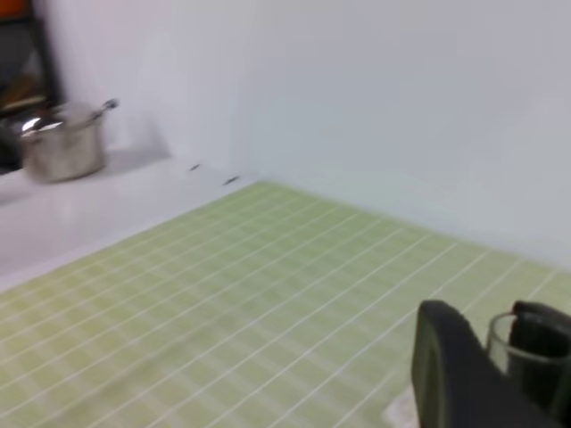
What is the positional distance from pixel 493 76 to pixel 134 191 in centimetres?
77.4

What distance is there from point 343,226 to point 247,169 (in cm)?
35.2

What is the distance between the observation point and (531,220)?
0.76 metres

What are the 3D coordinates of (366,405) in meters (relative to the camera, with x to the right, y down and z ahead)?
(0.089, 0.175, 0.540)

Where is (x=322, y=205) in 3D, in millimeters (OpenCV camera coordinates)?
(86, -44, 1005)

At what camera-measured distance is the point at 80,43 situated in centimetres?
156.6

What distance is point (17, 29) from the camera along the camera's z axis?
1729 mm

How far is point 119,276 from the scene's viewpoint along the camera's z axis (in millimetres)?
820

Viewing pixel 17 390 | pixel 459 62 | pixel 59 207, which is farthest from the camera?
pixel 59 207

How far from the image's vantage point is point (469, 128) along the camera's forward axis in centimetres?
77.4

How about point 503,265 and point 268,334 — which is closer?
point 268,334

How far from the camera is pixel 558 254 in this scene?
0.75 metres

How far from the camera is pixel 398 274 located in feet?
2.50

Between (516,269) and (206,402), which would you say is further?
(516,269)

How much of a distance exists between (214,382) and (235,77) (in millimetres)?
709

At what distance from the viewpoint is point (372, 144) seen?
913 millimetres

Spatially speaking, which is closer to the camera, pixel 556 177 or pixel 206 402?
pixel 206 402

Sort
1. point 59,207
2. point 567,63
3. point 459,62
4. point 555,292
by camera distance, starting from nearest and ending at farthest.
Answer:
point 567,63, point 555,292, point 459,62, point 59,207

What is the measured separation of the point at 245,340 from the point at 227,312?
0.07 metres

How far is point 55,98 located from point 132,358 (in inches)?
55.60

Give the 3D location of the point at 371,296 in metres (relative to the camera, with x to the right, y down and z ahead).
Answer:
(0.126, 0.089, 0.716)

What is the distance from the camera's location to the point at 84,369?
0.63 m
